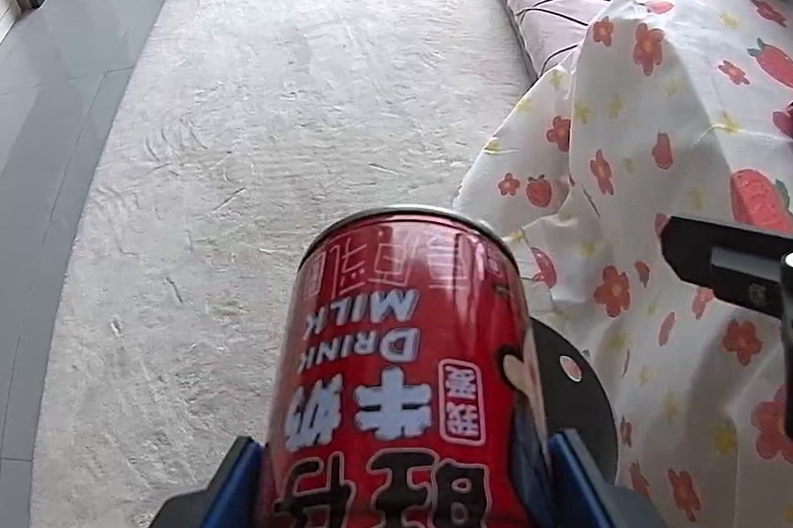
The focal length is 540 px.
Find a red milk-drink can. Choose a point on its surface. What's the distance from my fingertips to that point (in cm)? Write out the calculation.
Where the fingertips would meet: at (405, 448), depth ≈ 13.1 cm
Red milk-drink can: at (403, 406), depth ≈ 9.0 cm
Forward = object depth - fingertip depth = 9.0 - 13.1 = -4.1 cm
Right of the fingertips ≈ 0.0 cm
Down from the fingertips ≈ -1.8 cm
Straight-line distance = sqrt(forward^2 + right^2 + down^2) = sqrt((-4.1)^2 + 0.0^2 + (-1.8)^2) = 4.5 cm
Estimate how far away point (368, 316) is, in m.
0.102
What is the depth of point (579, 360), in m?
0.403
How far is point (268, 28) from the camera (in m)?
0.988
